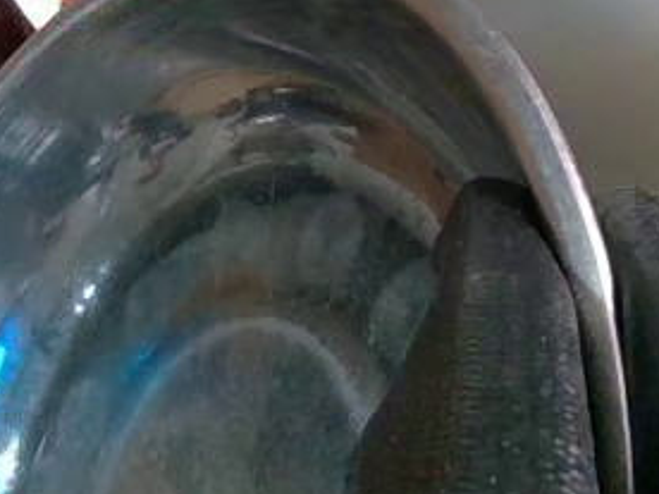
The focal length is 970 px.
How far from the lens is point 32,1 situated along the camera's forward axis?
382mm

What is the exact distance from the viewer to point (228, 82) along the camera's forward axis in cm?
15.9

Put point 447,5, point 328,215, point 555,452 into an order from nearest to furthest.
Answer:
1. point 555,452
2. point 447,5
3. point 328,215

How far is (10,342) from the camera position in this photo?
186 millimetres

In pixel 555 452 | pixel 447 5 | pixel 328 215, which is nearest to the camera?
pixel 555 452

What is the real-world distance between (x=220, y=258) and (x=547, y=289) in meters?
0.10

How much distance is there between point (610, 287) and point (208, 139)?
0.10m

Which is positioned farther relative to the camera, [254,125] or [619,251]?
[254,125]

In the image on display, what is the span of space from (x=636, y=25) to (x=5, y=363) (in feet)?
0.54

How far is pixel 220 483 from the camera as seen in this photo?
157mm

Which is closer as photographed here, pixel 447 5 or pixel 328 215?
pixel 447 5

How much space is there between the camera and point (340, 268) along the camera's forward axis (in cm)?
15.0

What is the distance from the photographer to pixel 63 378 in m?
0.18

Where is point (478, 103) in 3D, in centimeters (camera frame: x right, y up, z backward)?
(1.5, 1.4, -9.7)

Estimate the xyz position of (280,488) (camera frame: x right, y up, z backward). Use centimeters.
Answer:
(-0.6, -3.4, -14.7)

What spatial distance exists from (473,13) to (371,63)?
37mm

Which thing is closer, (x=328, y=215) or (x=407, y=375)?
(x=407, y=375)

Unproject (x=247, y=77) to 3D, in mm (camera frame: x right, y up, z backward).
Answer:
(-13, 27, -156)

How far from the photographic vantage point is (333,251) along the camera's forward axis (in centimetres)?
15.1

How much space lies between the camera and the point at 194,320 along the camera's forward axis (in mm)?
171

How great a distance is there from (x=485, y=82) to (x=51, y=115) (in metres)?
0.10

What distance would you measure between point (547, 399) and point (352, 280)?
86 millimetres

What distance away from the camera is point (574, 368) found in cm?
6.6
